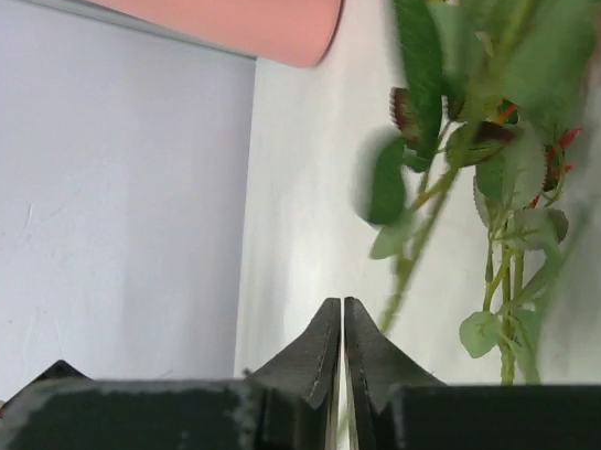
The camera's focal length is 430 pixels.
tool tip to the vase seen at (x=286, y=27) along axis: 371 millimeters
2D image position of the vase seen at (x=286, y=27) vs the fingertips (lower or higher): higher
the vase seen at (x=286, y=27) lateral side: left
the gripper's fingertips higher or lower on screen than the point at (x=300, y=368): higher
